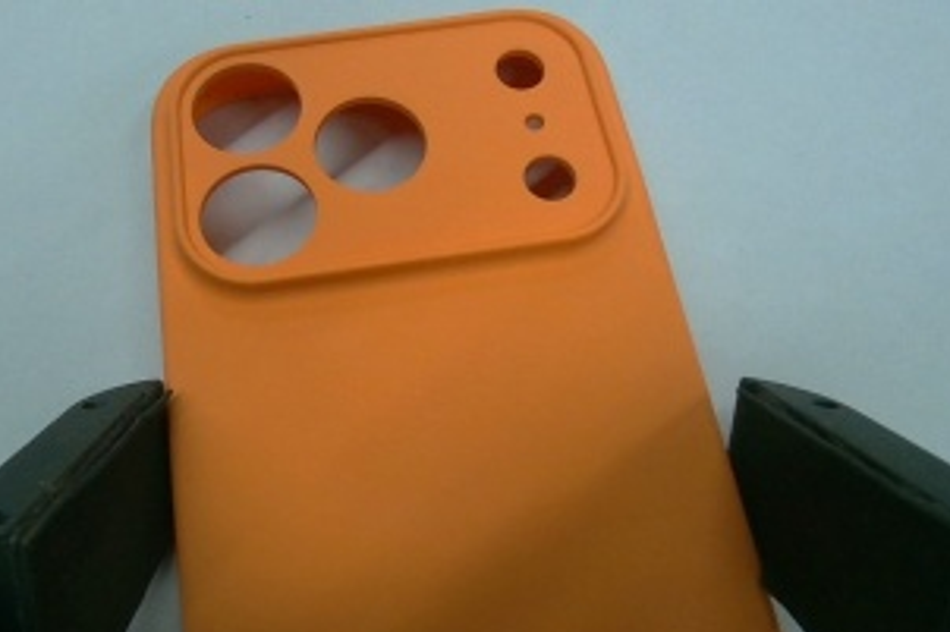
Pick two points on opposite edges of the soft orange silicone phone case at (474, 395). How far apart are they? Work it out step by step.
True size ≈ 6.7 cm
Edges: (175, 419), (698, 378)
Apparent size = √((698 - 175)² + (419 - 378)²) = 525 px
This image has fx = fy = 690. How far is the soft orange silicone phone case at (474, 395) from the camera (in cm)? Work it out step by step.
Distance = focal length × true size / apparent size = 690 × 6.7 / 525 = 8.8 cm
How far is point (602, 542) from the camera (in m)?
0.082
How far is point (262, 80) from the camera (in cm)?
10.4
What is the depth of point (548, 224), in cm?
9.1
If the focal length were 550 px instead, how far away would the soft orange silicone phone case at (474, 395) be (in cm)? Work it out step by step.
Distance = focal length × true size / apparent size = 550 × 6.7 / 525 = 7.0 cm
